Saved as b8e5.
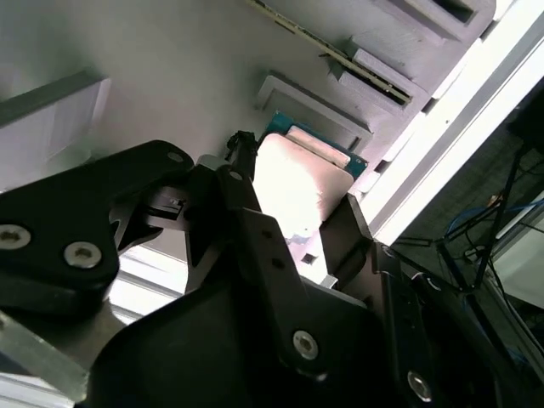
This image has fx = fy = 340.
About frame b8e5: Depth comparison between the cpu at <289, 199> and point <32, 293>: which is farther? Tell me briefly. The cpu at <289, 199>, it's more distant.
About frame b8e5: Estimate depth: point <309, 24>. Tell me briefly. Around 0.149 meters.
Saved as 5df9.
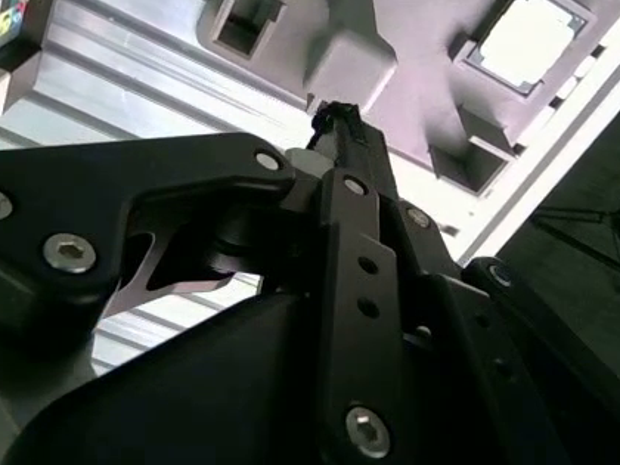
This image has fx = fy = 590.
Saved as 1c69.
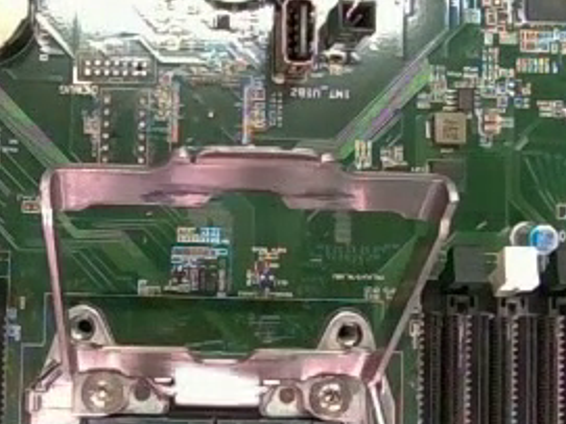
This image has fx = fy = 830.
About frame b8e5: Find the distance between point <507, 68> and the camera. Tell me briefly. Roughly 0.161 meters from the viewpoint.
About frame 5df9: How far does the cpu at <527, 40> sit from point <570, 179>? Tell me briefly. Close to 1.144 meters.
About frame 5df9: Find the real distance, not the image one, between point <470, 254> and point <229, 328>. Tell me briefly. I get 0.397 meters.
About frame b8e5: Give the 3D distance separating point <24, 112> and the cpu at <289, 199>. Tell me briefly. Around 0.105 meters, point to point.
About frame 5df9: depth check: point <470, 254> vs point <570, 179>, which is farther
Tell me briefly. Point <570, 179>, it's more distant.
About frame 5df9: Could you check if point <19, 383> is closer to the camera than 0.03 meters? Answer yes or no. no
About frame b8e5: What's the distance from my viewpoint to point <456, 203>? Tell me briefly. Somewhere near 1.165 meters.
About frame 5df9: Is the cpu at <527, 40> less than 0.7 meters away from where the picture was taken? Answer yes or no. yes
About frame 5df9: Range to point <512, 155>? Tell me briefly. Point <512, 155> sits about 0.351 meters away.
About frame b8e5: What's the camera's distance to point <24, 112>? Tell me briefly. Maybe 0.117 meters.
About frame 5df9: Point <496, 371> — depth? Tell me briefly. Close to 0.086 meters.
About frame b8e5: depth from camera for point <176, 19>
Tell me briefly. Looks like 0.151 meters.
